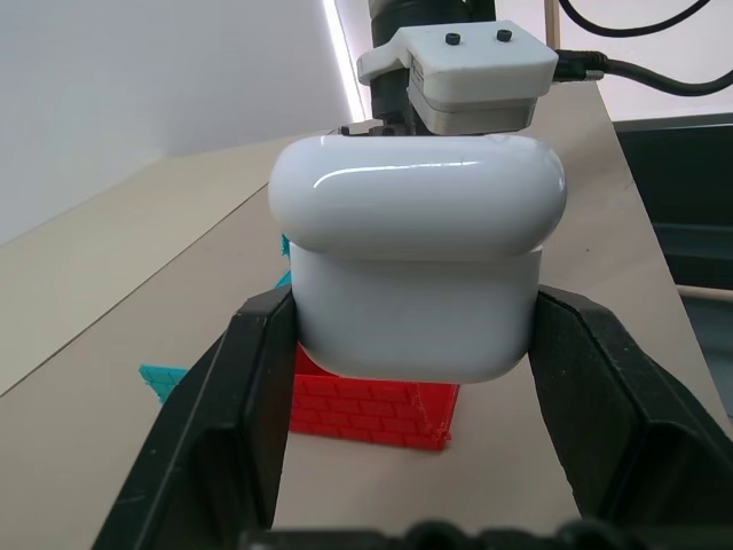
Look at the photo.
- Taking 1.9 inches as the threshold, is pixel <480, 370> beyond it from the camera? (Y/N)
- Y
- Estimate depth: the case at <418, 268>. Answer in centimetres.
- I'd say 8.5 centimetres.
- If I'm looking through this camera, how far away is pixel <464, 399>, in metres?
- Approximately 0.185 metres.
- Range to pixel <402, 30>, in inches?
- I'd estimate 6.3 inches.
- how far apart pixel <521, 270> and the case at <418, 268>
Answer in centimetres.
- My estimate is 1.9 centimetres.
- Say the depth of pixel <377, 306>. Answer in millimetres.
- Close to 88 millimetres.
